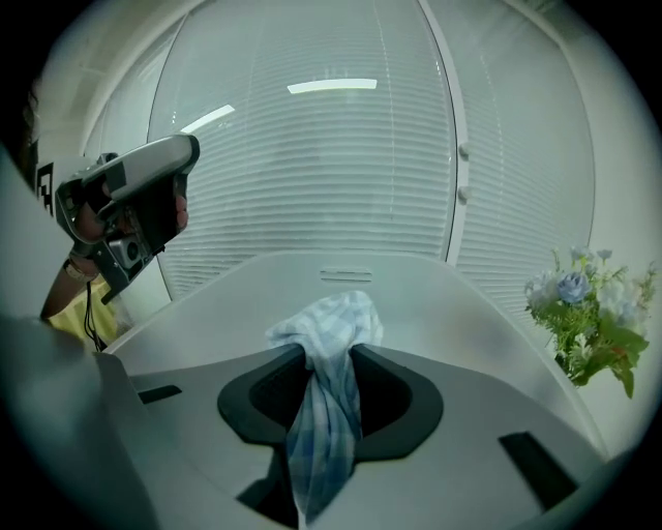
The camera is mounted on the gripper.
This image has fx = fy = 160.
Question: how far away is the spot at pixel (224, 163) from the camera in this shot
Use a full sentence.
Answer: Seen from the camera, the spot at pixel (224, 163) lies at a depth of 14 in.

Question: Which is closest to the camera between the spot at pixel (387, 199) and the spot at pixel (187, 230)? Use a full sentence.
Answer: Of the spot at pixel (387, 199) and the spot at pixel (187, 230), the shallower in depth is the spot at pixel (387, 199).

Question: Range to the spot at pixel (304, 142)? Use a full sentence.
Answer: The range from the camera to the spot at pixel (304, 142) is 13 in.

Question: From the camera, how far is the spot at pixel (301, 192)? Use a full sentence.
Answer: The distance from the camera to the spot at pixel (301, 192) is 15 in.

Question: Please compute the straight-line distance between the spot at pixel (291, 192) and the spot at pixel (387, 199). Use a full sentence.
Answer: Between the spot at pixel (291, 192) and the spot at pixel (387, 199), the distance is 10 in.

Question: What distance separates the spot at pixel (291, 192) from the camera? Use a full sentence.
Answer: The z-distance from the camera to the spot at pixel (291, 192) is 15 in.

